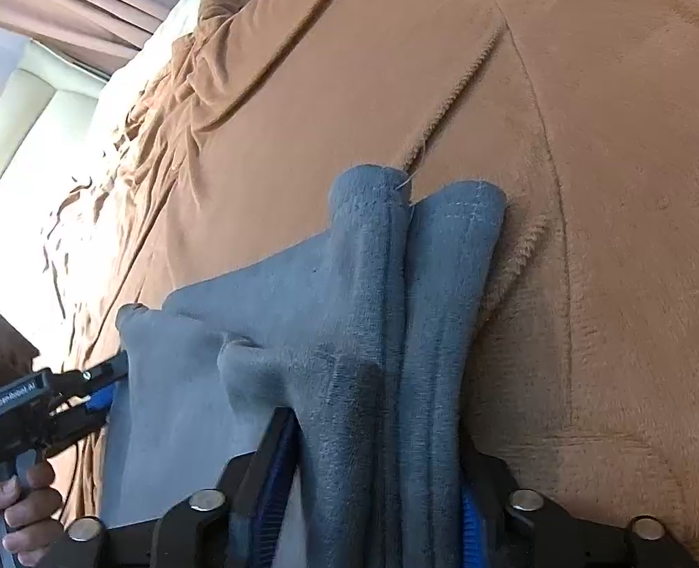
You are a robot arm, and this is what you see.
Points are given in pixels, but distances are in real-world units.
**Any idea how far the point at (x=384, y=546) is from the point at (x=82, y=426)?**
about 0.270 m

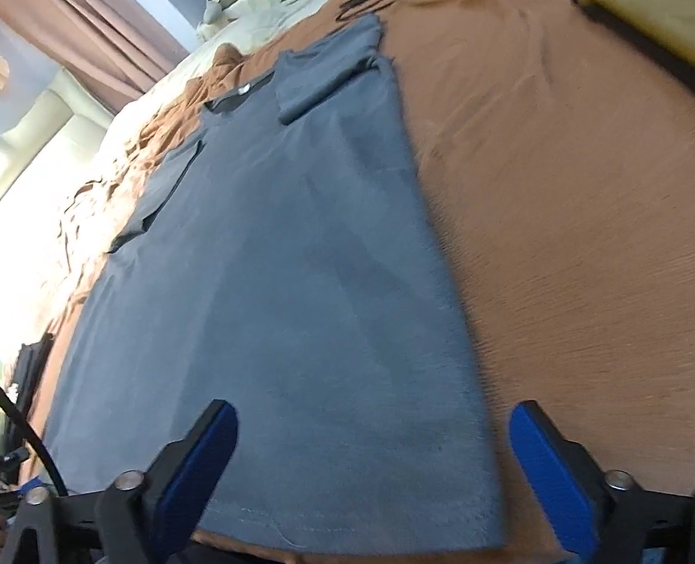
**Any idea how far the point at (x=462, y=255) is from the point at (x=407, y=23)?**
about 0.514 m

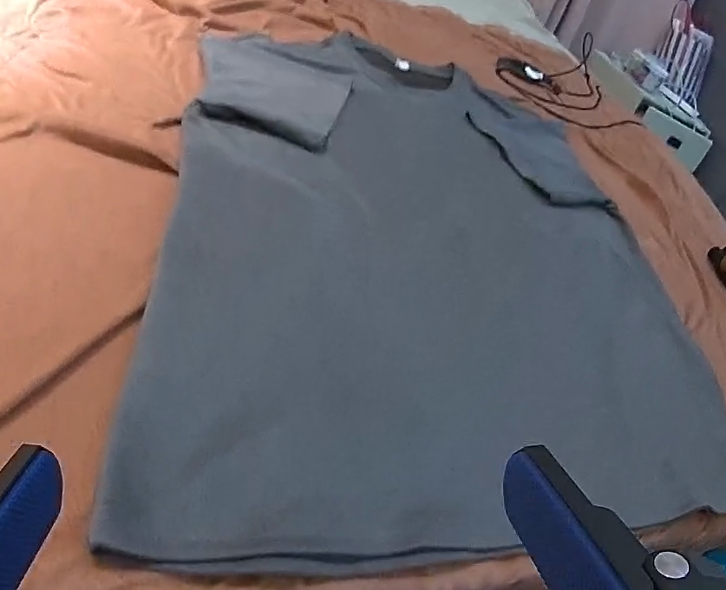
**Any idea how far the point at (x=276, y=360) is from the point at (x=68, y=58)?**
about 0.490 m

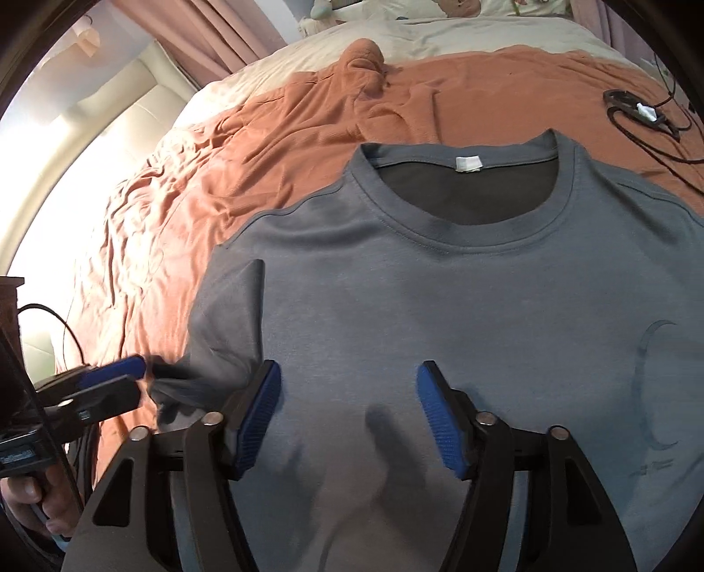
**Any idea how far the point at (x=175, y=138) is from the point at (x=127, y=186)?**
about 0.237 m

